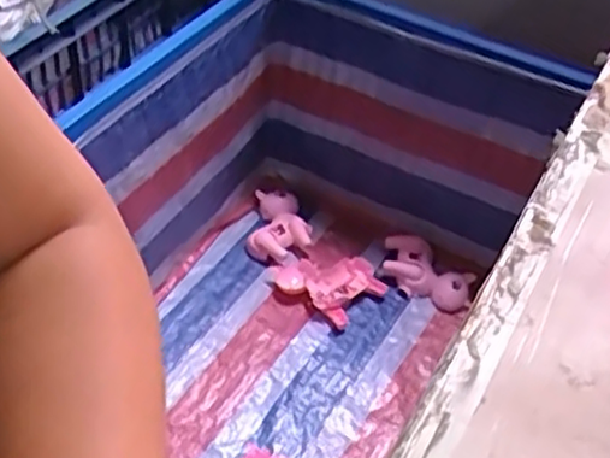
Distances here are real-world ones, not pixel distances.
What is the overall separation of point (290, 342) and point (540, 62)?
1.827 feet

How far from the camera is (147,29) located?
4.357 feet

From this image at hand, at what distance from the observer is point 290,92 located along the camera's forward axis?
4.722 feet

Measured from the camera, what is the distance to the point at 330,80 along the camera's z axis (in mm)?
1339

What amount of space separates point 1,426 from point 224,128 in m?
1.05

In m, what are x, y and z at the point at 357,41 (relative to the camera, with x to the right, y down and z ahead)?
(0.081, -0.288, 1.232)

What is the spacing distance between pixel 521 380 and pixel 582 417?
0.112ft

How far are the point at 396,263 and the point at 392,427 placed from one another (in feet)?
1.02

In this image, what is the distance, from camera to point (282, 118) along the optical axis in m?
1.49

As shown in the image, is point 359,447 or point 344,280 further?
point 344,280

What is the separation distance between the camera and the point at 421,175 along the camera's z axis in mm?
1338

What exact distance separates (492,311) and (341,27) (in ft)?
2.89

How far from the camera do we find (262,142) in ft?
5.11

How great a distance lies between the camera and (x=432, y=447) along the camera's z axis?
1.234ft

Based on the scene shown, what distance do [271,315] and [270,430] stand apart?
0.21 meters

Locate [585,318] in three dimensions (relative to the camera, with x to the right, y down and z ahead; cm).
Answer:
(15.4, 4.9, 44.3)

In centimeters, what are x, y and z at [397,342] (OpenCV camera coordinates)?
(14.8, 18.2, 127.9)

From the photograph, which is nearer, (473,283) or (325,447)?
(325,447)

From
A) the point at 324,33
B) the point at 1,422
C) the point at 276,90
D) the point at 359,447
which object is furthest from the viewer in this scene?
the point at 276,90

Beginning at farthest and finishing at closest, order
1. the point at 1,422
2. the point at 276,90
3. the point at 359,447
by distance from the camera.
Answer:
the point at 276,90
the point at 359,447
the point at 1,422

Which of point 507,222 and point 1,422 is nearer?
point 1,422

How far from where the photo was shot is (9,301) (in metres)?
0.30

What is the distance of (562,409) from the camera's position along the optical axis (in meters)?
0.40
